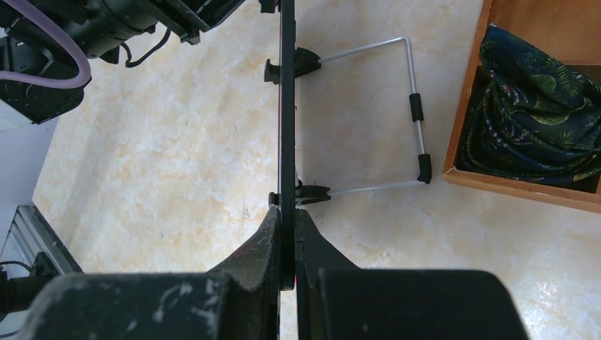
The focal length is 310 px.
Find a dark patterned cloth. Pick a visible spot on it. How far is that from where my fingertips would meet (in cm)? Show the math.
Where the fingertips would meet: at (292, 214), depth ≈ 14.9 cm
Dark patterned cloth: at (531, 141), depth ≈ 19.0 cm
Forward = object depth - fingertip depth = 19.0 - 14.9 = 4.1 cm
Right of the fingertips ≈ 14.8 cm
Down from the fingertips ≈ -4.0 cm
Distance = sqrt(forward^2 + right^2 + down^2) = sqrt(4.1^2 + 14.8^2 + (-4.0)^2) = 15.9 cm
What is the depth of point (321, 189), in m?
0.326
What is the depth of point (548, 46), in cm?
24.3
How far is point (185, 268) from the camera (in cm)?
42.7
